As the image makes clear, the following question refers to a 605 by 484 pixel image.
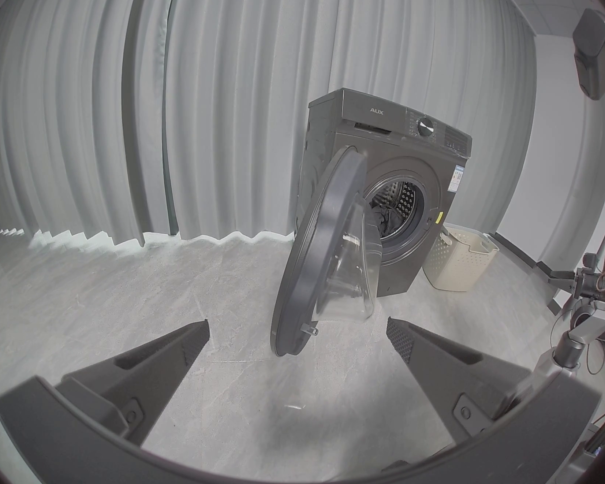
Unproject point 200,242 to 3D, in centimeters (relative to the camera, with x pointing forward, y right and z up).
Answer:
(114.1, -66.4, -0.8)

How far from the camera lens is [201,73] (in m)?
0.638

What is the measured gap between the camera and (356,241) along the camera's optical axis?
0.964 ft

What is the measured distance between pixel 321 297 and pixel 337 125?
0.440m

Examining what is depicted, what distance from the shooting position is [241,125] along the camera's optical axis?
85.4 centimetres

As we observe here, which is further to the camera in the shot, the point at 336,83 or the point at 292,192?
the point at 292,192

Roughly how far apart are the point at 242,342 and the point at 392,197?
35.84 inches

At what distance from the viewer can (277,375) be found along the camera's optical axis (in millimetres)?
587

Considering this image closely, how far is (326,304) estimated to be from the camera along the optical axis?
0.311 m

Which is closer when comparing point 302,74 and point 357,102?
point 357,102

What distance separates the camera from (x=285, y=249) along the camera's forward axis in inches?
47.85

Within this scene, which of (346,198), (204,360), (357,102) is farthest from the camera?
(204,360)

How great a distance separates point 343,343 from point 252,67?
1321 mm

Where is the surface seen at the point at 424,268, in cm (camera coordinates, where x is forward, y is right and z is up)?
(117.4, 83.3, -18.8)

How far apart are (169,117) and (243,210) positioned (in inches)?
26.43

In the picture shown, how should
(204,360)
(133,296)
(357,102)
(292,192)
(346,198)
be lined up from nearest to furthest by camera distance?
(346,198) → (357,102) → (204,360) → (133,296) → (292,192)

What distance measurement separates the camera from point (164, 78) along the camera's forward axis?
1.908 feet

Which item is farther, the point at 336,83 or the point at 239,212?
the point at 239,212

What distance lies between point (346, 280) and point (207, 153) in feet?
3.180

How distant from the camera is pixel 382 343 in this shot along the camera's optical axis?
738 millimetres

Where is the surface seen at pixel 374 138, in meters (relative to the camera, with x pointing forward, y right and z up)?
(0.490, 0.215, 0.297)

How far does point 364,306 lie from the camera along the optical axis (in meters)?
0.318

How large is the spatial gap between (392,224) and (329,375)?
682 millimetres
